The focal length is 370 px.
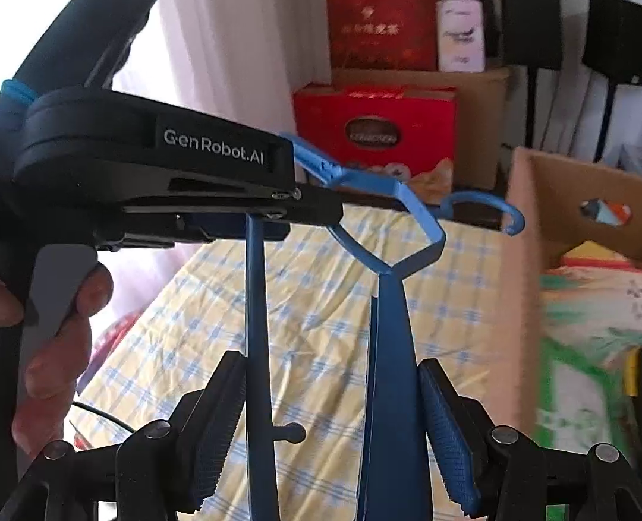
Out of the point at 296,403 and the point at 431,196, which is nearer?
the point at 296,403

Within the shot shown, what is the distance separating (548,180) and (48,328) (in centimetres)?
41.8

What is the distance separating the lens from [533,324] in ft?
0.583

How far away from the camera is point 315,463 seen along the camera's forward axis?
9.59 inches

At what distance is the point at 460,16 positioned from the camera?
57.4 cm

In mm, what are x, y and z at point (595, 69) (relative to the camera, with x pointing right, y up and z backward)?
(677, 479, -630)

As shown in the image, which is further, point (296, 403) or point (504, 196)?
point (504, 196)

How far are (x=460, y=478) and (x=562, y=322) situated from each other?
0.943 ft

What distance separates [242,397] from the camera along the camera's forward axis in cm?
10.9

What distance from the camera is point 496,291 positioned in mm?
341

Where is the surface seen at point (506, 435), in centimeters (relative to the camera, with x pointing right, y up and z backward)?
(4.4, -4.1, -7.2)

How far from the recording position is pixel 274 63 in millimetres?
542

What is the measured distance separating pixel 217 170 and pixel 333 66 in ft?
2.431

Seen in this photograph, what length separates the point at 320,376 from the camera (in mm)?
302

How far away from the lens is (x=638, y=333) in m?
0.252

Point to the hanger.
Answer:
(387, 406)

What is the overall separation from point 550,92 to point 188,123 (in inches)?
42.87

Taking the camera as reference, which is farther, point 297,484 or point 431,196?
point 431,196
